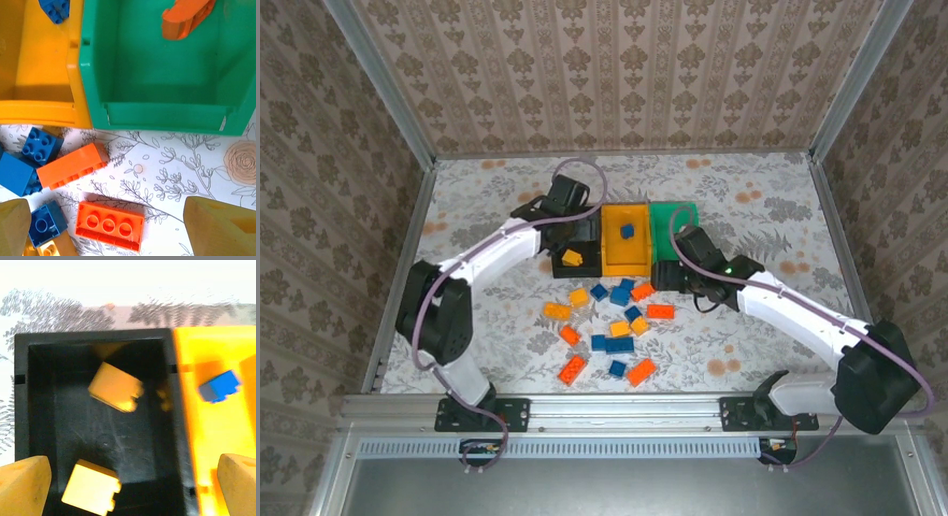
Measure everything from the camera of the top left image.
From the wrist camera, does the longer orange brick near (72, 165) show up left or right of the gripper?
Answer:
left
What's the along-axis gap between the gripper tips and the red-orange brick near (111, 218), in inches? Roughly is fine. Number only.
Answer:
3
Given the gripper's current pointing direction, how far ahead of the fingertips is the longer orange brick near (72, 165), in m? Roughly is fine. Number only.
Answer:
0.09
